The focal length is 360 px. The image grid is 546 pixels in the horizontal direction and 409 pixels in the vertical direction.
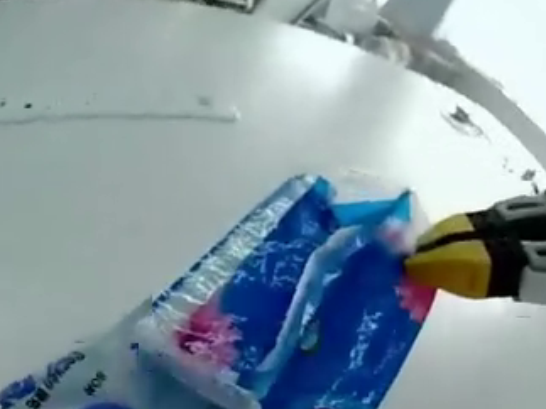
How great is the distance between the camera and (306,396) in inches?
5.03

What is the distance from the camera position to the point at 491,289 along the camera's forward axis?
157mm

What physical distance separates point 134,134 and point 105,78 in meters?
0.131

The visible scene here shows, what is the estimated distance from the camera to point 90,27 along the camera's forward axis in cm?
51.3

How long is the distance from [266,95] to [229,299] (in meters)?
0.401

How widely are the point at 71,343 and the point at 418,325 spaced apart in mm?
189

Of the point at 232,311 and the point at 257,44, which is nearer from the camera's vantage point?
the point at 232,311

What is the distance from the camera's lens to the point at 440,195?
489 millimetres

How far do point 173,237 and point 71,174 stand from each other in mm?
103

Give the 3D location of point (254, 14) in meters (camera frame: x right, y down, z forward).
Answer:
(-0.059, -0.801, 1.348)

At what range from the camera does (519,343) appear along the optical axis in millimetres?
324

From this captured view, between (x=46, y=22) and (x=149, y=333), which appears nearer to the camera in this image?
(x=149, y=333)

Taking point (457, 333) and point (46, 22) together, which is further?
point (46, 22)

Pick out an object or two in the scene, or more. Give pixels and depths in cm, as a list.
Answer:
- white power strip (98, 112): 33.0 cm
- blue printed plastic bag (294, 310): 14.4 cm
- round white table (4, 213): 20.5 cm

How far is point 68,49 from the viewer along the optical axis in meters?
0.424

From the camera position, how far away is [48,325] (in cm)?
16.6

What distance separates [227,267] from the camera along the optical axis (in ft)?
0.511

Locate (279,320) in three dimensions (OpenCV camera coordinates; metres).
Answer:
(0.003, 0.046, 0.139)
